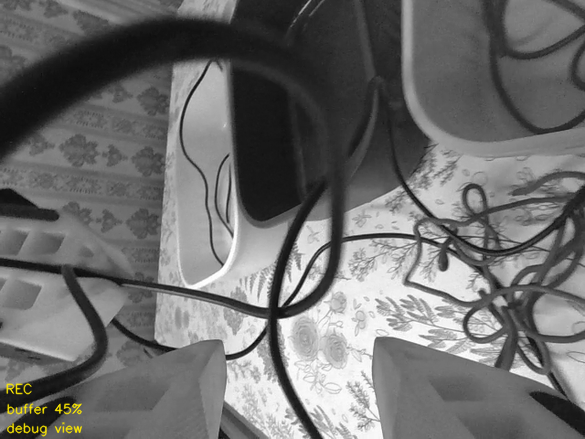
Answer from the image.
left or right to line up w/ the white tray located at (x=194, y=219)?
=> left
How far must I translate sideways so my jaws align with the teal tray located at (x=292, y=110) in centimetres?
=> left by 0.1 cm
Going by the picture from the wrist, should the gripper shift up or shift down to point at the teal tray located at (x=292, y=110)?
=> up
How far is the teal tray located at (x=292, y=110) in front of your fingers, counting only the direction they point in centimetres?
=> 30.0 cm
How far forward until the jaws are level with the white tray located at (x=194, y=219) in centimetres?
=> 34.3 cm
